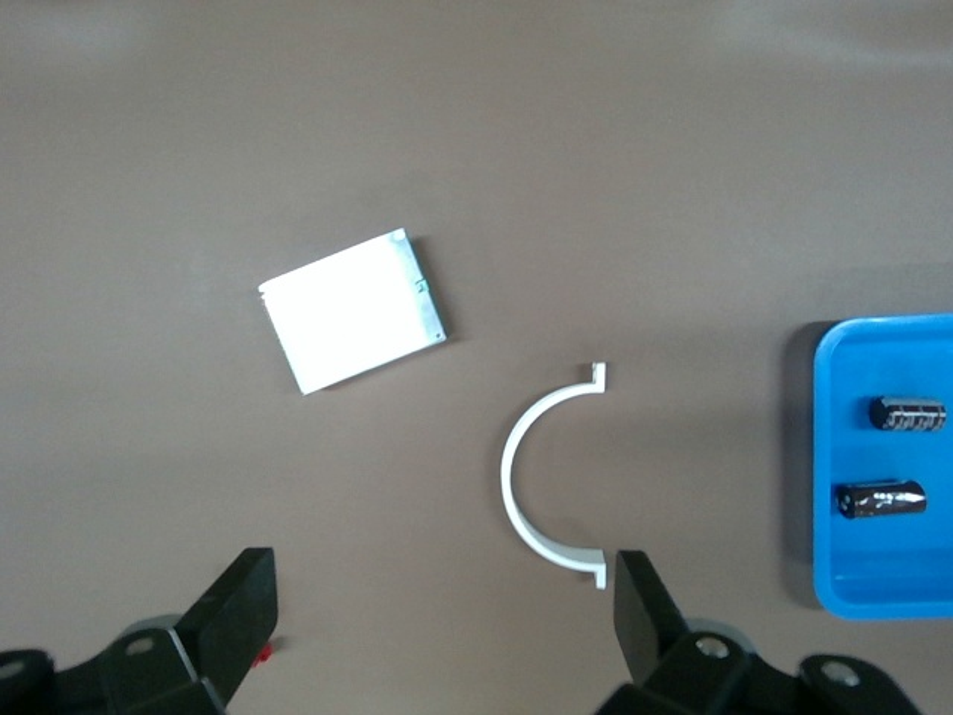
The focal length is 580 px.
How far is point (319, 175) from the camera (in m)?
0.506
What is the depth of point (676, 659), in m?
0.102
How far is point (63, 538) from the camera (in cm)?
53.8
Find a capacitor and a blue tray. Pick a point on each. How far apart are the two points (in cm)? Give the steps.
Capacitor: at (891, 413), depth ≈ 48.2 cm
Blue tray: at (882, 566), depth ≈ 52.4 cm
Offset in the image plane ≈ 14.6 cm
Depth offset = 52.4 - 48.2 = 4.2 cm
Total distance = √(offset in the image plane² + depth offset²) = √(14.6² + 4.2²) = 15.2 cm
